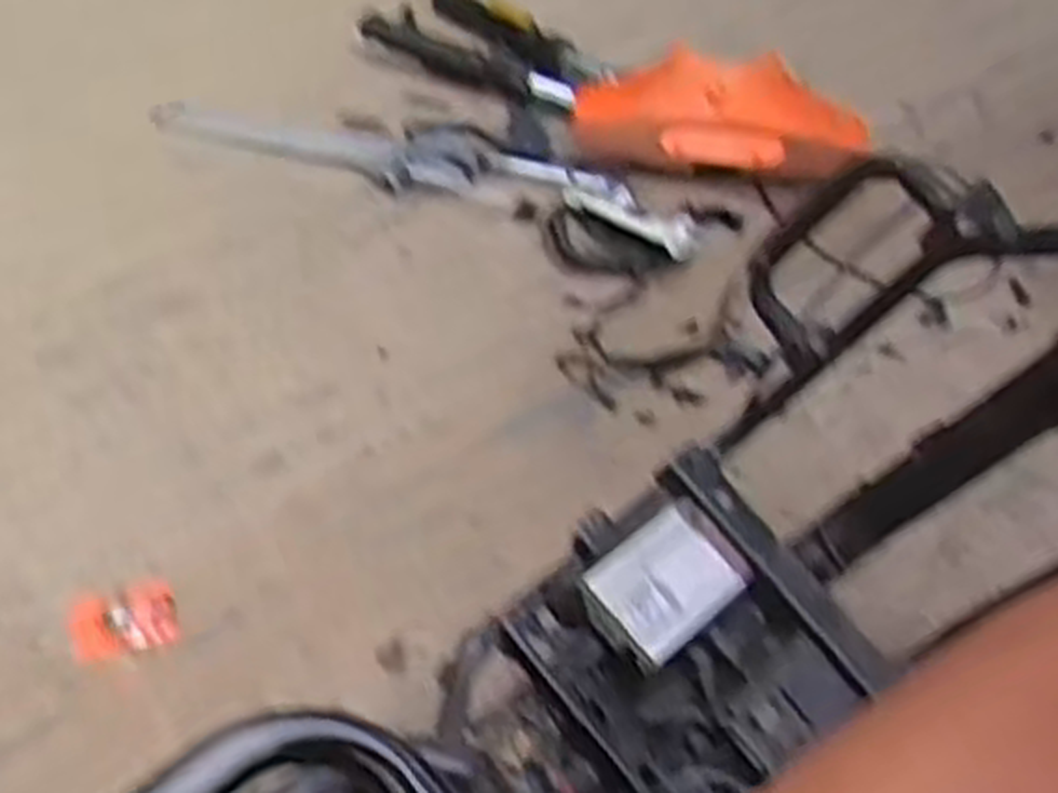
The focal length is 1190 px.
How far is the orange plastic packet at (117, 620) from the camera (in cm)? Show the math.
Edge pixels: (68, 634), (176, 607)
Actual span ≈ 8.1 cm
Span in the image = √((176 − 68)² + (634 − 607)²) = 111 px
Depth = focal length × actual span ÷ span in the image = 1190 × 8.1 ÷ 111 = 86.8 cm
